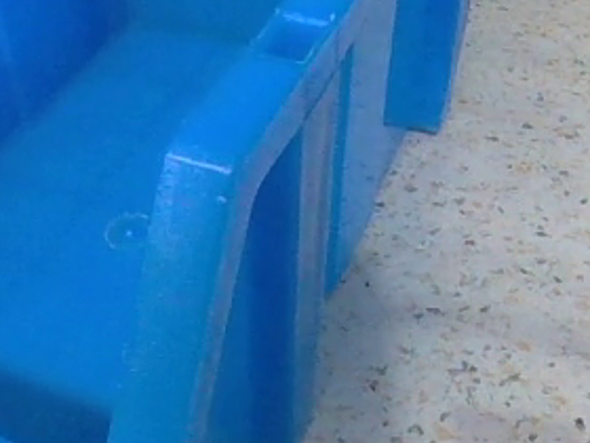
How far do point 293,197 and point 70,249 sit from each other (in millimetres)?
129

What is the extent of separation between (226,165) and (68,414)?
12.3 cm

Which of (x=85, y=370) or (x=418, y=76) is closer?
(x=85, y=370)

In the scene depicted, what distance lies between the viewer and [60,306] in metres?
0.230

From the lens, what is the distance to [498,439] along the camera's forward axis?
0.204 metres

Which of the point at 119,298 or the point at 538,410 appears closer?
the point at 538,410

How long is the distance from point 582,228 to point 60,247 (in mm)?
160

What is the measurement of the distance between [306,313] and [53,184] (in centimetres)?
13.1

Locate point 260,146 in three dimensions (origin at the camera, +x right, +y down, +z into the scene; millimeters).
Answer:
(-5, -10, 112)

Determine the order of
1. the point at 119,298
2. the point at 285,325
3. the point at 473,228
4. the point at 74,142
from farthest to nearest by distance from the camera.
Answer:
the point at 74,142, the point at 473,228, the point at 119,298, the point at 285,325

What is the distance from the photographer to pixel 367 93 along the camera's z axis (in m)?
0.194

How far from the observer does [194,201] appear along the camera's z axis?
0.108 m

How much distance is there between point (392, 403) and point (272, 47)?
0.115 m

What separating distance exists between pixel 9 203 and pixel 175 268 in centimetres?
17.0

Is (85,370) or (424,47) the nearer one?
(85,370)

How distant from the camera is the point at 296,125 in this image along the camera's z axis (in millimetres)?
123

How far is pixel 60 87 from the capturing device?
307 millimetres

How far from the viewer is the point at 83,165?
0.276 meters

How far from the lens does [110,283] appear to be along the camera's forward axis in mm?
237

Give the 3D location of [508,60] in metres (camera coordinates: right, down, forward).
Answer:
(0.082, -0.062, 0.328)

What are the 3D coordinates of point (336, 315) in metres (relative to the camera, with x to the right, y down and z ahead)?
(0.011, 0.026, 0.232)

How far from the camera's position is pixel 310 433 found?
0.671 feet

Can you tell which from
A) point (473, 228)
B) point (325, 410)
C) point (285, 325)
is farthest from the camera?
point (473, 228)
